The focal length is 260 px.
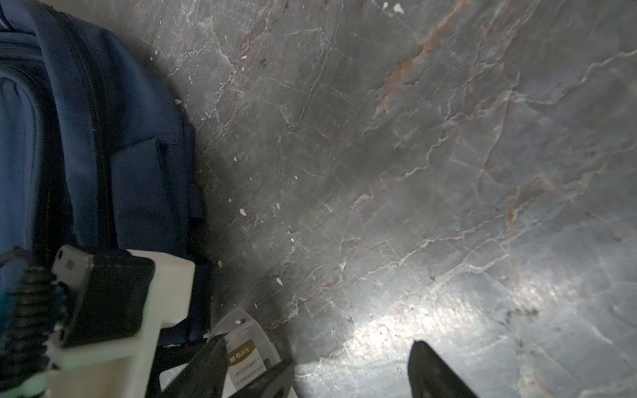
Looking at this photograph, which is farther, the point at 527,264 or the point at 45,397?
the point at 527,264

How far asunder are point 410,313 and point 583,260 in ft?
0.277

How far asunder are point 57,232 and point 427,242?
0.847 ft

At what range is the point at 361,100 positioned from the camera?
0.154 metres

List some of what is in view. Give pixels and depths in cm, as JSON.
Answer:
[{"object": "bag", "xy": [82, 130], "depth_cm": 17.1}]

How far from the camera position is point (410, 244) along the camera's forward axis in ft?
0.495

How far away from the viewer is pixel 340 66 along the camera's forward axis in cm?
15.8

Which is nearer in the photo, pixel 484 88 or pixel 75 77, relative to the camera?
pixel 484 88

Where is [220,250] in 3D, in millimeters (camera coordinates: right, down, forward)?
(-81, 40, 217)

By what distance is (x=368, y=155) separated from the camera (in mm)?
156

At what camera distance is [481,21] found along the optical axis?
126 mm

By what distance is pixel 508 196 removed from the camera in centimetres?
12.8

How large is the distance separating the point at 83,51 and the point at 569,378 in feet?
1.140

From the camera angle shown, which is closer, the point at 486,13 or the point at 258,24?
the point at 486,13

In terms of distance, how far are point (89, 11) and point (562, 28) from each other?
376mm

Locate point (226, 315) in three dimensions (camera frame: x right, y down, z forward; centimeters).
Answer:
(-7.8, 9.3, 22.1)

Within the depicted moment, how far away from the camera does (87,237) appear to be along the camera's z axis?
0.170m

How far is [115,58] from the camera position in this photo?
20.5 centimetres
